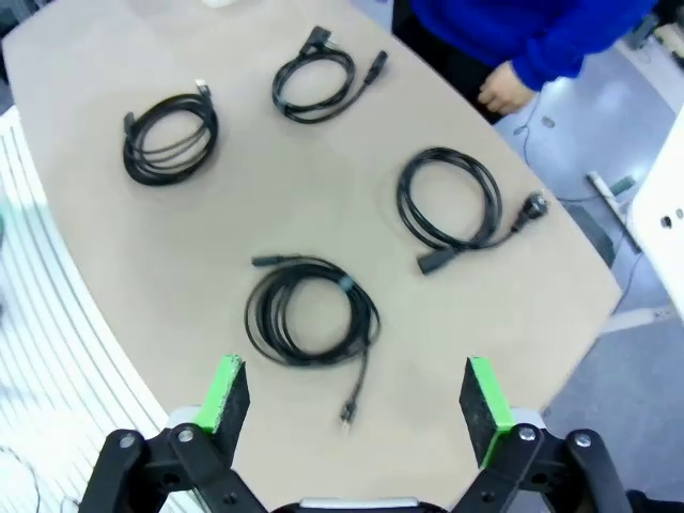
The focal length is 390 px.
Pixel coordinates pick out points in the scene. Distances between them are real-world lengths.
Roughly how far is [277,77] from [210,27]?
187 millimetres

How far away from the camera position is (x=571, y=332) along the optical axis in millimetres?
476

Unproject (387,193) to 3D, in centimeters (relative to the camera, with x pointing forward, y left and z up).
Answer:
(49.3, -5.8, 9.0)

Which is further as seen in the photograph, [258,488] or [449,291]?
[449,291]

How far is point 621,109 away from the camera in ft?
6.29

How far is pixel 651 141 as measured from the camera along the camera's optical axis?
6.239 ft

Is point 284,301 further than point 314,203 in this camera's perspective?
No

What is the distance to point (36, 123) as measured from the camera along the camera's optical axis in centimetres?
46.1

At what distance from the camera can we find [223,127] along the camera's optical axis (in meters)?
0.49

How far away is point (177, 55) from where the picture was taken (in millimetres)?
520

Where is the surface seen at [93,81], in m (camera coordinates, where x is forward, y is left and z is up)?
(0.491, 0.408, 0.299)

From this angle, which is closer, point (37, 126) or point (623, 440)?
point (37, 126)

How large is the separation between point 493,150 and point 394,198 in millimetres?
187

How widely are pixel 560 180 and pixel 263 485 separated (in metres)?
1.83

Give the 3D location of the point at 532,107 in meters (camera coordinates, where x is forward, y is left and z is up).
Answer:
(1.759, -1.005, 0.827)

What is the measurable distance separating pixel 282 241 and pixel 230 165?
4.98 inches

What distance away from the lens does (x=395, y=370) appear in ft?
1.43

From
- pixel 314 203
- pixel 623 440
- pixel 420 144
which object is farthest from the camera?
pixel 623 440

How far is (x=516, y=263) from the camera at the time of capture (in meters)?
0.49

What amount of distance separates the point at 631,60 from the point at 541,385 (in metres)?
3.21

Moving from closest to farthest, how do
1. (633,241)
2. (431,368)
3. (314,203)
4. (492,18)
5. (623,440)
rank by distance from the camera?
(431,368), (314,203), (492,18), (623,440), (633,241)

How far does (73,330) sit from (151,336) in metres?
0.25

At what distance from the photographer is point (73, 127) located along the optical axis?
1.528ft
